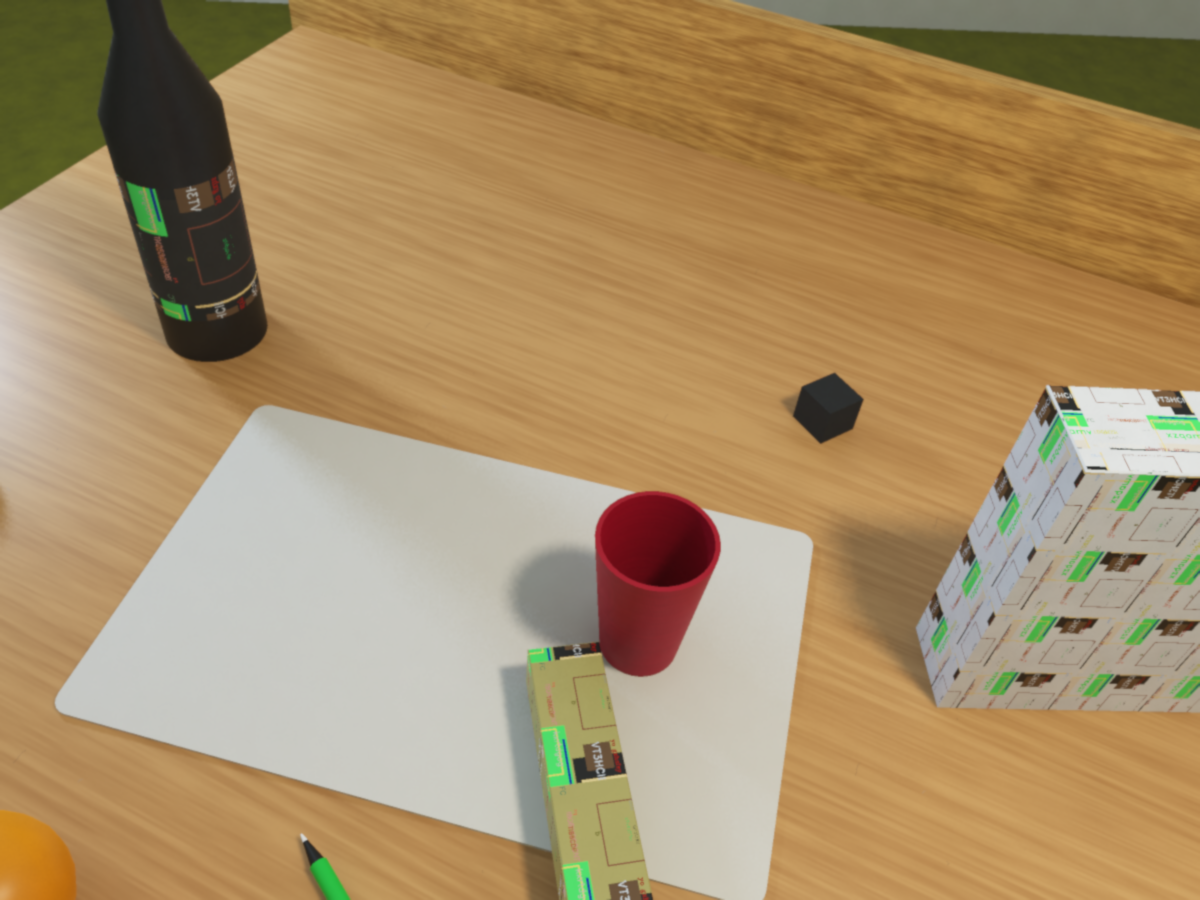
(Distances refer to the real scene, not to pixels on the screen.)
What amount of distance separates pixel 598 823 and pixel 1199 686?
1.210ft

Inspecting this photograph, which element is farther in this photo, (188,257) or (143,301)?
(143,301)

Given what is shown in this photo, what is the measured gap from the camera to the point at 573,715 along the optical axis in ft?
1.834

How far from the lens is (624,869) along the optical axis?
50.5 centimetres

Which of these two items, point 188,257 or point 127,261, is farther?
point 127,261

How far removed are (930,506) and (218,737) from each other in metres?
0.488

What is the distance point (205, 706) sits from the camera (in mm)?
585

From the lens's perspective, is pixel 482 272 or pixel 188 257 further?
pixel 482 272

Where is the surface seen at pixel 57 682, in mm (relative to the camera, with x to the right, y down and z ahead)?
(-309, 132, 591)

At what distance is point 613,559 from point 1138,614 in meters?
0.285

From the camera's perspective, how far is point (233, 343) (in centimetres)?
77.3

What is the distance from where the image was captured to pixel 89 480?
69.2 centimetres

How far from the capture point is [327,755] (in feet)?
1.874

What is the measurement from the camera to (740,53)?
950 mm

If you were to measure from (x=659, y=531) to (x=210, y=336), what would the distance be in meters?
0.380

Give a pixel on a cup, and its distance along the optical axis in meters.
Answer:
(651, 556), 0.615 meters

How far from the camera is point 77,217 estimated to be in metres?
0.885

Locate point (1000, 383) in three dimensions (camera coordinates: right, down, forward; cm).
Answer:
(32.0, -5.3, 83.0)
